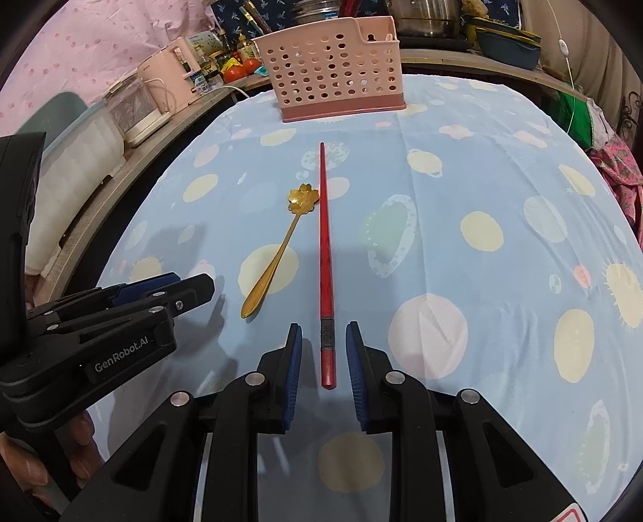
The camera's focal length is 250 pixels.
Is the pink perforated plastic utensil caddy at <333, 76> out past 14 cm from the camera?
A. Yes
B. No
A
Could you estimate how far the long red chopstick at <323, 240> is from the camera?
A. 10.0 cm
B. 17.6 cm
B
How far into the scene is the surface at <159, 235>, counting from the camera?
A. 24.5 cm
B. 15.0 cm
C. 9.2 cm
A
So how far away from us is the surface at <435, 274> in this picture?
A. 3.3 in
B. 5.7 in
B
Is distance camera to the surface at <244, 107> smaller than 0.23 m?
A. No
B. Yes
A
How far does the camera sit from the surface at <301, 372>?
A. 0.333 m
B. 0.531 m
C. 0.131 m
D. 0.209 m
C
